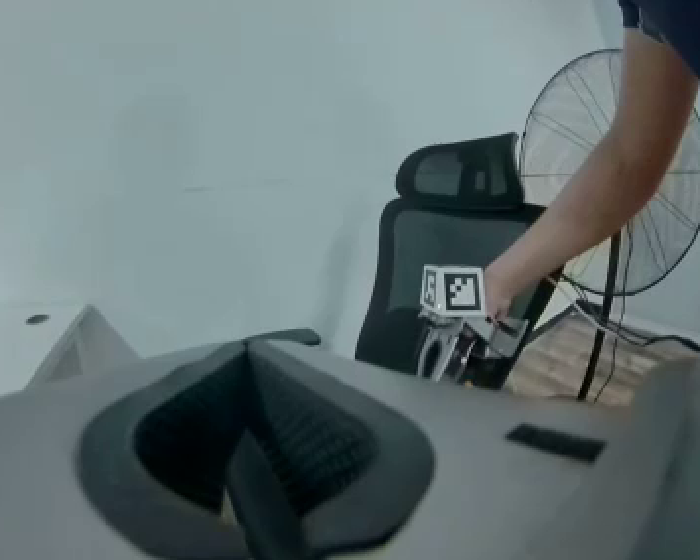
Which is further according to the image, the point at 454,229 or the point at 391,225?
the point at 391,225

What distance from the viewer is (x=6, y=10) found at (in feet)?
0.743

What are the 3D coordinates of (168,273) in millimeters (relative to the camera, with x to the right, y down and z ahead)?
(-506, 2, 751)

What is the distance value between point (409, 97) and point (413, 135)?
0.469 ft

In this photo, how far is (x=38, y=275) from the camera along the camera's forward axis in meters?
0.549

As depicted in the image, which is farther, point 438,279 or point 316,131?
point 316,131

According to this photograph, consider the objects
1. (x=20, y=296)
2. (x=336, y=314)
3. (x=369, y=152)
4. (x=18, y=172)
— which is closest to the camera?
(x=18, y=172)

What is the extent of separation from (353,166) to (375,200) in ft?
0.480

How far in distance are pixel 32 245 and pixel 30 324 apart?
0.782 feet

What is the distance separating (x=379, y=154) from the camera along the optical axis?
101.1 cm

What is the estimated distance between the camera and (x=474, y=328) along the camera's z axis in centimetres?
42.4

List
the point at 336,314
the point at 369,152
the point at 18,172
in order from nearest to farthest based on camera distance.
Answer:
the point at 18,172 → the point at 369,152 → the point at 336,314

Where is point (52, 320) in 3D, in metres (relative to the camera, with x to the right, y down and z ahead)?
(-0.712, 0.157, 0.519)

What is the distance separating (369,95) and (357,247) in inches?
20.94

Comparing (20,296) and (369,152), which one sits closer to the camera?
(20,296)

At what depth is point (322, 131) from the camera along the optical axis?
874 mm

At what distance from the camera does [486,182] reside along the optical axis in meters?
0.636

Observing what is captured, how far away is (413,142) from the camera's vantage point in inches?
42.48

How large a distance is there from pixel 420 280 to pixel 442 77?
87.6 centimetres

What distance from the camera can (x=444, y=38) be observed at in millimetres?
1058

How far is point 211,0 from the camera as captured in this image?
0.563 meters

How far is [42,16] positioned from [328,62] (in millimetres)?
934

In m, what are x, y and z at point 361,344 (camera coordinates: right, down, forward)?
(0.038, 0.192, 0.949)
